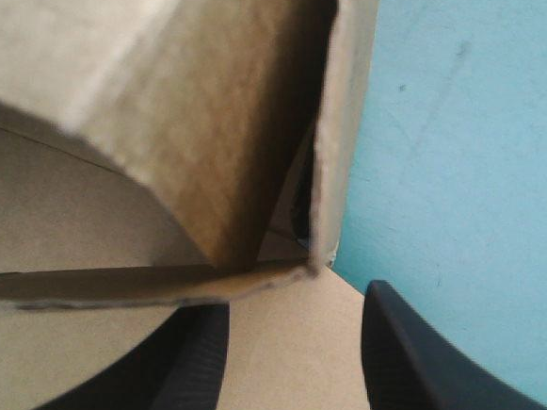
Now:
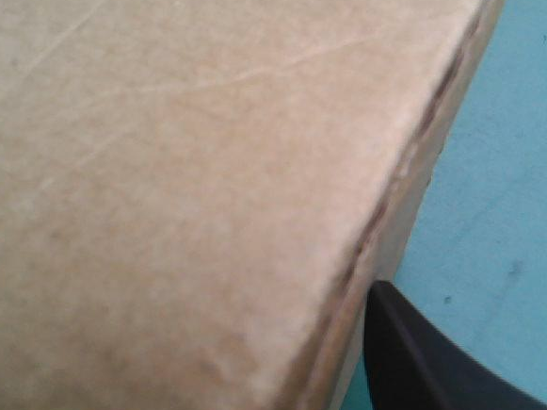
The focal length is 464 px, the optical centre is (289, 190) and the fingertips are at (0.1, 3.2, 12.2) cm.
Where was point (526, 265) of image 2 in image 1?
[472, 44]
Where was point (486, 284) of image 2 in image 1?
[436, 68]
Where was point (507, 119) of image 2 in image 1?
out of view
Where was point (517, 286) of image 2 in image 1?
[464, 65]
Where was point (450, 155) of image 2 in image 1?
out of view
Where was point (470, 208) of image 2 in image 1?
out of view
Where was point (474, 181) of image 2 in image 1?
out of view
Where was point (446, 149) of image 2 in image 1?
out of view
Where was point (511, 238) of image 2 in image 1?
[458, 22]
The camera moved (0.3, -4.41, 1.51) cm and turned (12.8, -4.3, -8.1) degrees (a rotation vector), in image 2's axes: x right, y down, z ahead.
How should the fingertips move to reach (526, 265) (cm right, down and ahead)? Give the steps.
Same point in image 1: (472, 44)
Lens distortion: small
Without the rotation = (472, 44) rotated by (-12.8, 4.3, 8.1) degrees = (517, 178)
Parallax in y = 178 - 265 = -87 px
Pixels from centre = 178 - 190 = -12 px
Depth = (focal length * move down - pixels from centre * move ahead) / parallax = (464 * (-4.41) - (-12) * 1.51) / (-87) = (-2046.24 - (-18.12)) / (-87) = -2028.12 / (-87) = 23.3 cm
Right of the camera = (x - centre x) * depth / focal length = (526 - 289) * 23.3 / 464 = 11.9 cm
Down from the camera = (y - centre y) * depth / focal length = (265 - 190) * 23.3 / 464 = 3.8 cm
From the fingertips = (right, down, depth) - fingertips = (11.9, 3.8, 23.3) - (0.1, 3.2, 12.2) = (11.8, 0.6, 11.1) cm
Between the fingers? no
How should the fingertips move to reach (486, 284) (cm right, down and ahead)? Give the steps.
Same point in image 1: (436, 68)
Lens distortion: small
Without the rotation = (436, 68) rotated by (-12.8, 4.3, 8.1) degrees = (479, 196)
Parallax in y = 196 - 284 = -88 px
Pixels from centre = 196 - 190 = 6 px
Depth = (focal length * move down - pixels from centre * move ahead) / parallax = (464 * (-4.41) - 6 * 1.51) / (-88) = (-2046.24 - 9.06) / (-88) = -2055.3 / (-88) = 23.4 cm
Right of the camera = (x - centre x) * depth / focal length = (486 - 289) * 23.4 / 464 = 9.9 cm
Down from the camera = (y - centre y) * depth / focal length = (284 - 190) * 23.4 / 464 = 4.7 cm
From the fingertips = (right, down, depth) - fingertips = (9.9, 4.7, 23.4) - (0.1, 3.2, 12.2) = (9.8, 1.5, 11.2) cm
Between the fingers? no
